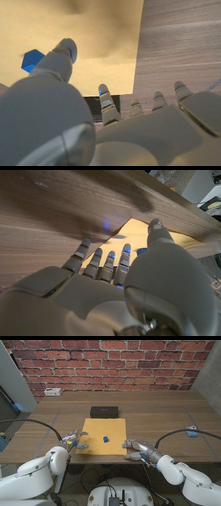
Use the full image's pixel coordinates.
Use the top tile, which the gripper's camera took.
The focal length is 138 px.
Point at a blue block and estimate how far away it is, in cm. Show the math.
Pixel: (31, 60)
Edges: (22, 68), (38, 51)
Apparent size = √((38 − 22)² + (68 − 51)²) = 23 px
Real size ≈ 3.5 cm
Distance from the camera = focal length × real size ÷ apparent size = 138 × 3.5 ÷ 23 = 21.0 cm
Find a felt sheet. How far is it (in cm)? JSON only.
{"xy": [15, 25], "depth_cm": 17.7}
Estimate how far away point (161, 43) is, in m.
0.224
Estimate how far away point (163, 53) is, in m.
0.247
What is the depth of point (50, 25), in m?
0.181
